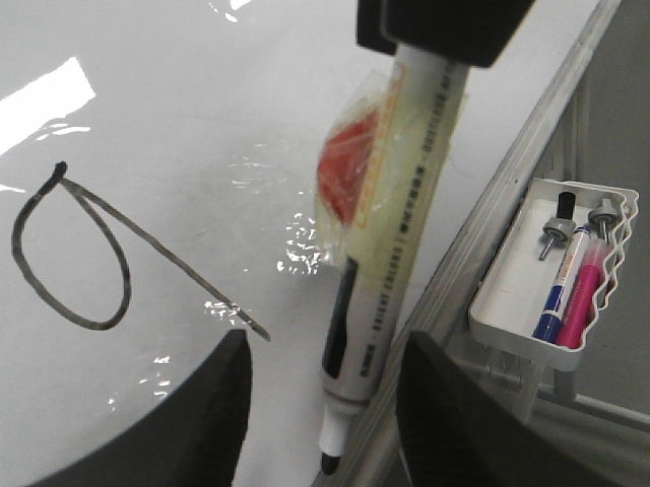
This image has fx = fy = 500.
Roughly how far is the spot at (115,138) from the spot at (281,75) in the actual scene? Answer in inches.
3.6 in
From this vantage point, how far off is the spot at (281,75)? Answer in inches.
10.0 in
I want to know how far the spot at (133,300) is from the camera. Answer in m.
0.181 m
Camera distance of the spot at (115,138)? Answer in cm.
20.1 cm
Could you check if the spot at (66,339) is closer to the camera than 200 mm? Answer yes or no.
yes
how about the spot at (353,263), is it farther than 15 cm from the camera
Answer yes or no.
no
